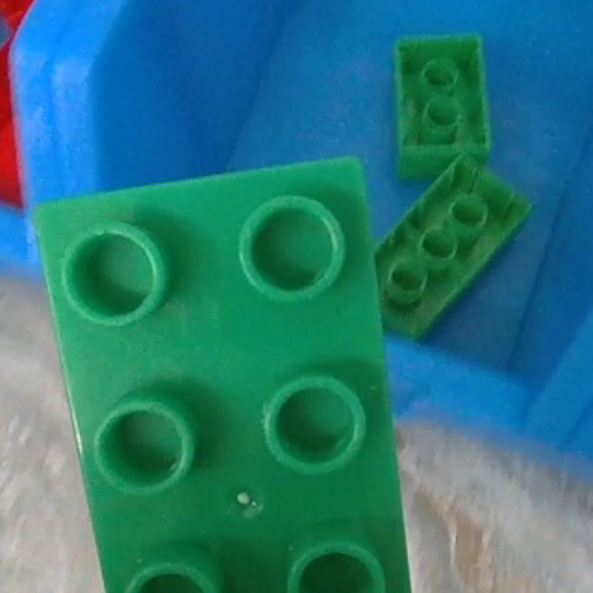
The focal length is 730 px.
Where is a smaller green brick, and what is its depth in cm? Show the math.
Location: (447, 238)
Endpoints: (402, 217), (474, 278)
Apparent size = √((474 - 402)² + (278 - 217)²) = 94 px
Physical size ≈ 3.3 cm
Depth = focal length · physical size / apparent size = 730 · 3.3 / 94 = 25.6 cm
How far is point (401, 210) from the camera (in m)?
0.273
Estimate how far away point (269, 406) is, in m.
0.073
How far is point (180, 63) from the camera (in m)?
0.217
